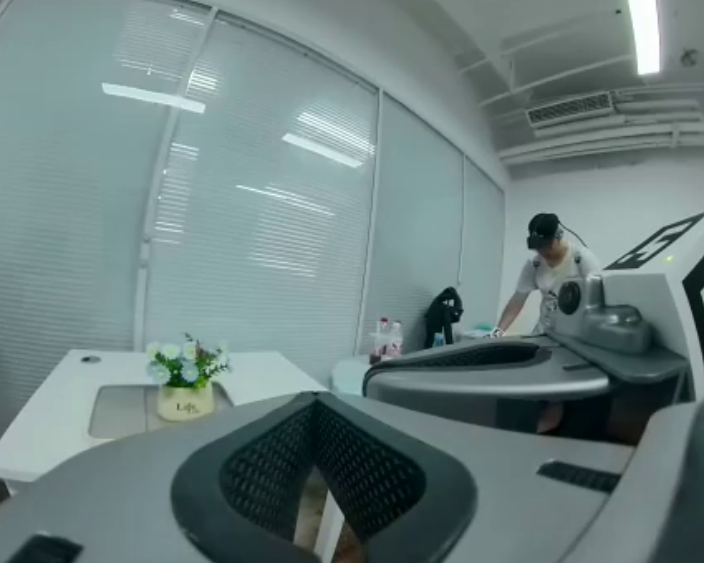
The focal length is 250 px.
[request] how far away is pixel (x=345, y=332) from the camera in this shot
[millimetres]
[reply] approx. 1416 millimetres
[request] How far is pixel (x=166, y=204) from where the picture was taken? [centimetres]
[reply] approx. 79.2 centimetres
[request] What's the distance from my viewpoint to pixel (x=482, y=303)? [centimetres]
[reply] approx. 255.2 centimetres
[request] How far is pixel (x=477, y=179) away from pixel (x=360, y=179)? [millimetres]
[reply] approx. 1640 millimetres
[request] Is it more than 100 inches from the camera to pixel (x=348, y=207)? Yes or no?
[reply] no
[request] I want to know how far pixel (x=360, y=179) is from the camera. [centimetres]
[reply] approx. 138.6 centimetres
